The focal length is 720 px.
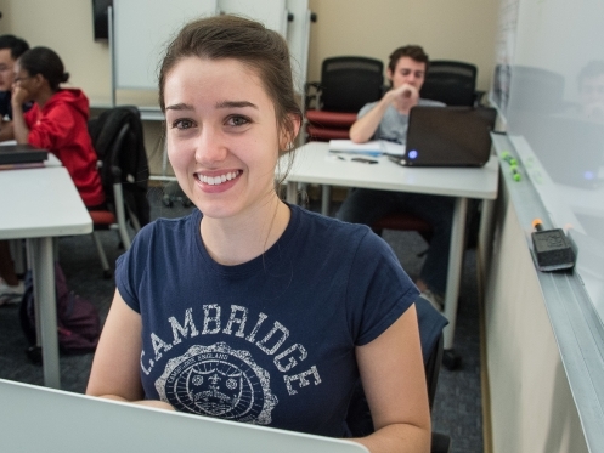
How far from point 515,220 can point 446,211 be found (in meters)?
0.96

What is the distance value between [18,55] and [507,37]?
2.57 metres

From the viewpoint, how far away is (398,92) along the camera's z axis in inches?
140

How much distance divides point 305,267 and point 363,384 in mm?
196

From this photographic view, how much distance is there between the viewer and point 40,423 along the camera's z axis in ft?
1.99

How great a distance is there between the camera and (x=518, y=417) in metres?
1.69

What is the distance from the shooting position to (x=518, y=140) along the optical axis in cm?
273

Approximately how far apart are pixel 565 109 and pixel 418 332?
0.73 metres

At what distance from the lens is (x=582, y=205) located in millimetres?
1267

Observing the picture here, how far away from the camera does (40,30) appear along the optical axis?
608 cm

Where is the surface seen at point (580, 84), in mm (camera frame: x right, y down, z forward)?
(537, -275, 1438)

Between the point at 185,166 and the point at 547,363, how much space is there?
788 mm

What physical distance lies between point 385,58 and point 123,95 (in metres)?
2.18

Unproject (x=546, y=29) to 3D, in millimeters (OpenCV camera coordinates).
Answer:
(709, -573, 2159)

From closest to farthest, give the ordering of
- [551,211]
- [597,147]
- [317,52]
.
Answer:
[597,147], [551,211], [317,52]

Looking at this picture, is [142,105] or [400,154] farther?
[142,105]

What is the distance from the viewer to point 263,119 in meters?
1.03

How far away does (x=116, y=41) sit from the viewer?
5.49m

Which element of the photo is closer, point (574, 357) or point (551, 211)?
point (574, 357)

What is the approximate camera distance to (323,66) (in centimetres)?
559

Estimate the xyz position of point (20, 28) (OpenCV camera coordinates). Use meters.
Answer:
(-2.45, -1.72, 6.09)

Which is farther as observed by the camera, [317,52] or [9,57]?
[317,52]

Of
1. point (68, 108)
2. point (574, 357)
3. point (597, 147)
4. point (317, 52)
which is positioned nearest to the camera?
point (574, 357)
